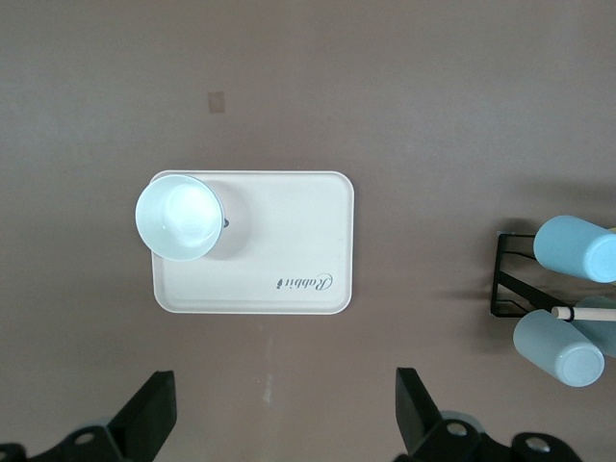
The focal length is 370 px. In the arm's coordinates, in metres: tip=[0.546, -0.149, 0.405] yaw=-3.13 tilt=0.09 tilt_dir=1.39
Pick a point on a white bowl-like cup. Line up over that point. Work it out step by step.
White bowl-like cup: pixel (178, 211)
Going straight down, the gripper lands at: (308, 227)
Offset right in the picture ≈ -0.191 m
Offset up in the picture ≈ 0.032 m
Picture right, in the arm's axes = (cos(yaw), sin(yaw)) = (cos(-3.13), sin(-3.13)) = (-1.000, -0.012)
Picture up, in the arm's axes = (-sin(yaw), cos(yaw)) = (0.012, -1.000)
Move = offset right × picture right + offset up × picture up = -0.191 × (-1.000, -0.012) + 0.032 × (0.012, -1.000) = (0.191, -0.030) m
Target = tip + move = (0.546, -0.149) + (0.191, -0.030) = (0.737, -0.179) m
Length of the move = √(0.191² + (-0.030)²) = 0.193 m
Lined up before moving (within 0.02 m)? 0.193 ≥ 0.02, so no
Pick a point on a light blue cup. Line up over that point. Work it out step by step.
Light blue cup: pixel (572, 245)
Going straight down, the gripper lands at: (308, 227)
Offset right in the picture ≈ 0.310 m
Offset up in the picture ≈ -0.005 m
Picture right, in the arm's axes = (cos(yaw), sin(yaw)) = (cos(-3.13), sin(-3.13)) = (-1.000, -0.012)
Picture up, in the arm's axes = (-sin(yaw), cos(yaw)) = (0.012, -1.000)
Move = offset right × picture right + offset up × picture up = 0.310 × (-1.000, -0.012) + (-0.005) × (0.012, -1.000) = (-0.310, 0.001) m
Target = tip + move = (0.546, -0.149) + (-0.310, 0.001) = (0.236, -0.148) m
Length of the move = √((-0.310)² + 0.001²) = 0.310 m
Lined up before moving (within 0.02 m)? 0.310 ≥ 0.02, so no
